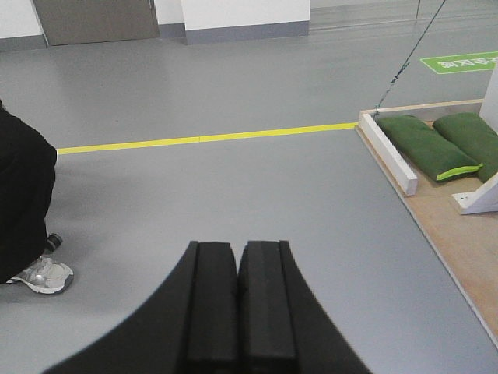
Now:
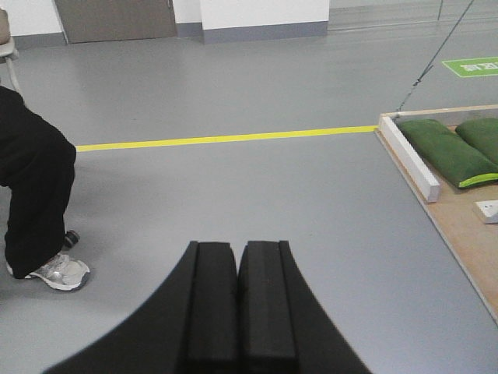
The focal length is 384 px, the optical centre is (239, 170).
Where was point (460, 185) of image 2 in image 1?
[437, 178]
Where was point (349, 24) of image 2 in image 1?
[330, 23]
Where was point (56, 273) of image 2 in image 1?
[39, 276]
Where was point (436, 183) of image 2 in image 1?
[414, 177]
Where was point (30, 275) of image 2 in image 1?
[12, 279]
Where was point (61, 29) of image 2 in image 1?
[42, 32]
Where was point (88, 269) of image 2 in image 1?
[71, 272]
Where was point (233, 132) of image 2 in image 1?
[216, 131]
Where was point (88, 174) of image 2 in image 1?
[70, 176]
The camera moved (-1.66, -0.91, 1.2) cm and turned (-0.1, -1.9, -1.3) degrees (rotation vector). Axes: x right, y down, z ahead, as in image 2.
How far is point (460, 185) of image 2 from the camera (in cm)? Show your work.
Same point in image 1: (437, 178)
Lens distortion: small
With the camera's turn undone = (437, 178) rotated by (0.1, 1.9, 1.3) degrees = (453, 182)
Shift in x = 453 - 460 = -7 px, too small to triangulate
Estimated depth ≈ 140.2 cm
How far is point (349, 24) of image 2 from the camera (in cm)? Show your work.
Same point in image 1: (330, 23)
Lens distortion: small
With the camera's turn undone = (330, 23) rotated by (0.1, 1.9, 1.3) degrees = (347, 23)
Shift in x = 347 - 349 = -2 px, too small to triangulate
Estimated depth ≈ 313.8 cm
